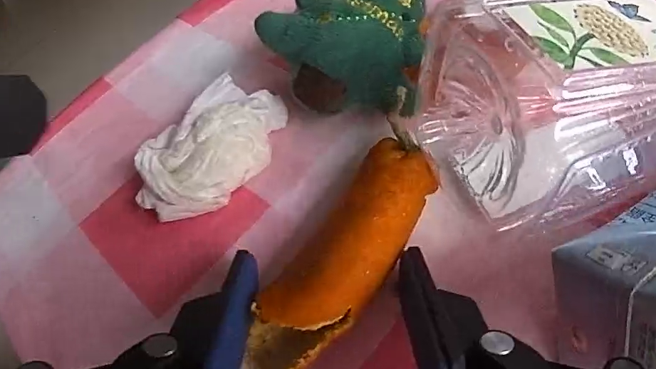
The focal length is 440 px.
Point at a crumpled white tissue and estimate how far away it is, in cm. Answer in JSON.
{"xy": [206, 154], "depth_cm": 14.6}
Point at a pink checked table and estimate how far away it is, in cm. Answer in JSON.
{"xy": [185, 261], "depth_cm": 13.6}
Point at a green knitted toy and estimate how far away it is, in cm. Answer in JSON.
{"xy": [357, 33], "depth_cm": 14.3}
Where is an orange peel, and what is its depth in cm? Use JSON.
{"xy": [365, 239], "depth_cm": 11.4}
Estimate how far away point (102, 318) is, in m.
0.124
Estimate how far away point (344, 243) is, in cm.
11.3
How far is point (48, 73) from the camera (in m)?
1.052
